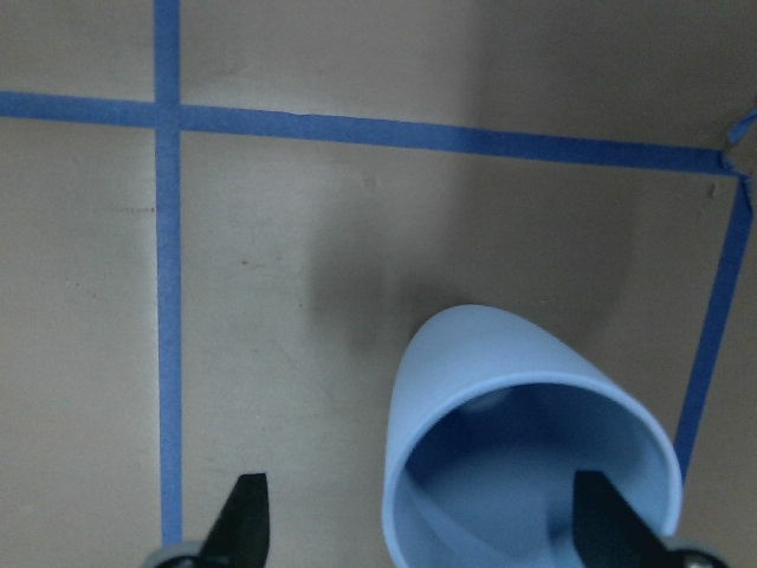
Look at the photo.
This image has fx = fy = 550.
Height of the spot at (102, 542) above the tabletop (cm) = 0.0
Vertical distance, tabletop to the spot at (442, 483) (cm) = 4.7
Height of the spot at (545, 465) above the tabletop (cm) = 4.2
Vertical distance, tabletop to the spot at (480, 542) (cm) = 7.3
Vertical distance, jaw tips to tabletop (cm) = 8.8
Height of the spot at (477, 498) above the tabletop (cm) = 5.0
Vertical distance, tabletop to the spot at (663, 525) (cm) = 10.3
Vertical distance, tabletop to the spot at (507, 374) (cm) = 9.8
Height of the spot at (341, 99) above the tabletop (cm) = 0.0
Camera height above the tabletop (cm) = 22.8
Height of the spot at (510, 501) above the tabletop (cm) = 5.2
